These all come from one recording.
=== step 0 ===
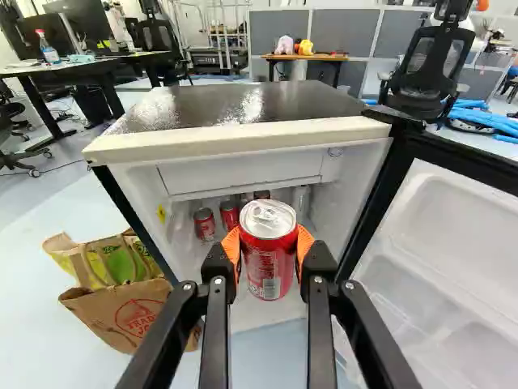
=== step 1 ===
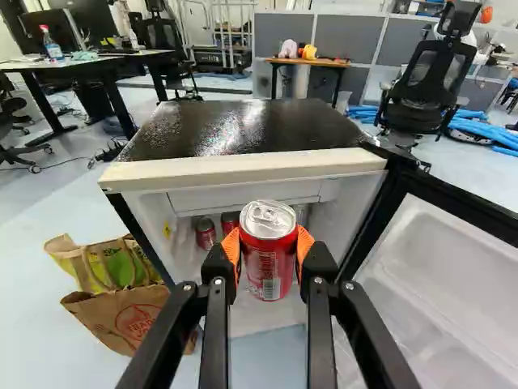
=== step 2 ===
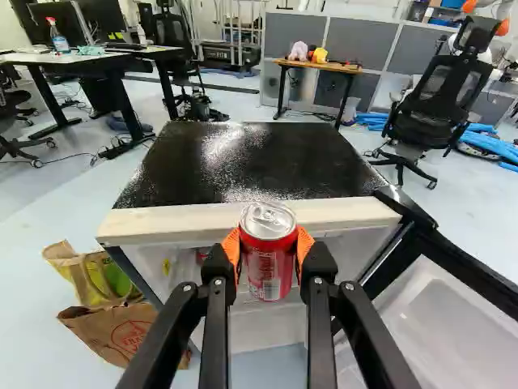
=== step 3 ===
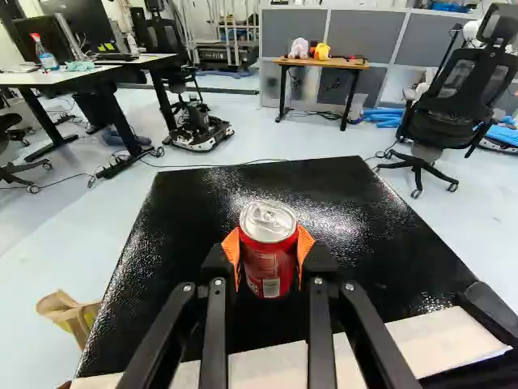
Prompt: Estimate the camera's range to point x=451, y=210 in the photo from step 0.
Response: approx. 26 centimeters

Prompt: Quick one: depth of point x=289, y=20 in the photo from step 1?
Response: approx. 244 centimeters

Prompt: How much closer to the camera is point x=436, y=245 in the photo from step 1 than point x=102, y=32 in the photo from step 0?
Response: 136 centimeters

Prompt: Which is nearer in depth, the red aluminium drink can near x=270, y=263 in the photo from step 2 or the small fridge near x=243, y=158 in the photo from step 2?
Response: the red aluminium drink can

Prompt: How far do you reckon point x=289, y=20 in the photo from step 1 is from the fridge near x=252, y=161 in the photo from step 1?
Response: approx. 313 centimeters

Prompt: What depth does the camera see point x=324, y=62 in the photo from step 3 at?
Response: approx. 212 centimeters

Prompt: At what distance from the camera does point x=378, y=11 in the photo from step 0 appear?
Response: approx. 226 centimeters

